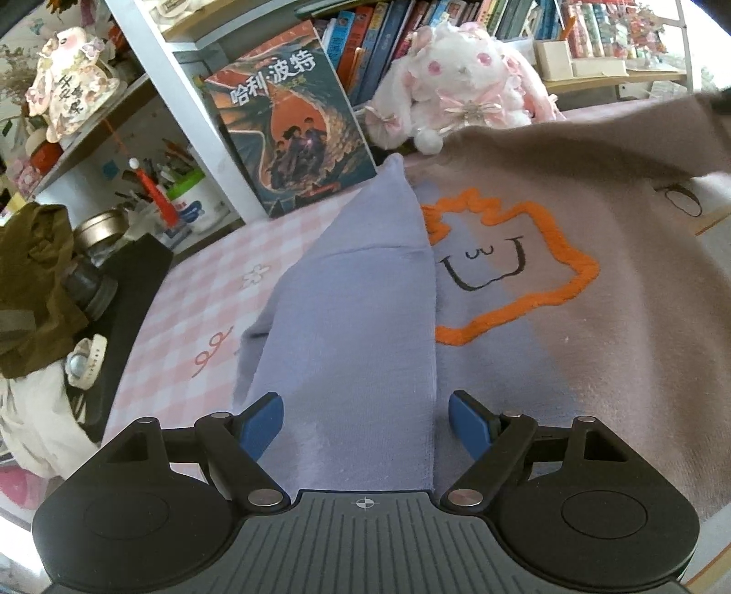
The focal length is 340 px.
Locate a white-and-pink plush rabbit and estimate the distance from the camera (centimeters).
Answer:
[462, 77], 31.6 centimeters

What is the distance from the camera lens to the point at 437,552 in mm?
46

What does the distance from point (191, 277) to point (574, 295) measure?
464mm

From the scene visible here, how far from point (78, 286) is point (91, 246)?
5.72 inches

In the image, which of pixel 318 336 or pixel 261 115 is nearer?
pixel 318 336

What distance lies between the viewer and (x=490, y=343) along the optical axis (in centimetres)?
18.2

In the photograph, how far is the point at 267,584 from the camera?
38 millimetres

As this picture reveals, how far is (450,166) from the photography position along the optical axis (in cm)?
35.2

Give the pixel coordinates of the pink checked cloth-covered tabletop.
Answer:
[197, 297]

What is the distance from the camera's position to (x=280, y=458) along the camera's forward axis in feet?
0.544

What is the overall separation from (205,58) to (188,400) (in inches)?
25.46

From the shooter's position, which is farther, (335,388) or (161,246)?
(161,246)

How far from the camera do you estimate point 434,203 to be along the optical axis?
0.312 meters

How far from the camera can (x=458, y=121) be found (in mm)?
355

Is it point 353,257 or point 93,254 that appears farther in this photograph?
point 93,254

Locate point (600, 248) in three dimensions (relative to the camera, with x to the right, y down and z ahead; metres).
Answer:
(0.167, -0.047, 0.199)

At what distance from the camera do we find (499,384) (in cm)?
16.0

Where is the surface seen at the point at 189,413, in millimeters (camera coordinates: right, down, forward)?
(-154, 86, 258)

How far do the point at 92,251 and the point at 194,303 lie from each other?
1.031ft

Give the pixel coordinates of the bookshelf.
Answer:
(457, 23)
